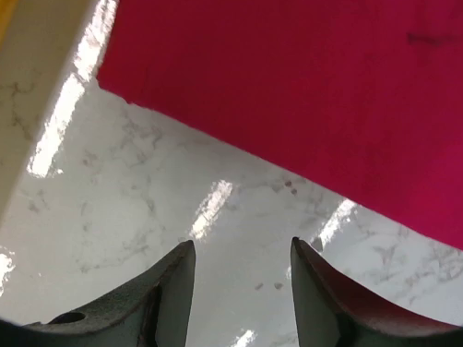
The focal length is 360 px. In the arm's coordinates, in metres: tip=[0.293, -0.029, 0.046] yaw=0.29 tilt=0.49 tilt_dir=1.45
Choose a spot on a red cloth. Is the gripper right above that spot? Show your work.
Red cloth: pixel (388, 92)
Going straight down, the gripper lands at: (226, 212)
Offset right in the image: about 0.077 m
Offset up in the image: about 0.056 m
Image right, in the arm's axes = (cos(yaw), sin(yaw)) = (cos(0.29), sin(0.29)) = (0.958, 0.286)
Image up, in the arm's axes = (-sin(yaw), cos(yaw)) = (-0.286, 0.958)
Move = offset right * image right + offset up * image up = 0.077 * (0.958, 0.286) + 0.056 * (-0.286, 0.958) = (0.058, 0.076) m
New position = tip + move = (0.293, -0.029) + (0.058, 0.076) = (0.351, 0.047) m
Length of the move = sqrt(0.058^2 + 0.076^2) = 0.096 m
Lined up (within 0.02 m)? 0.096 >= 0.02, so no
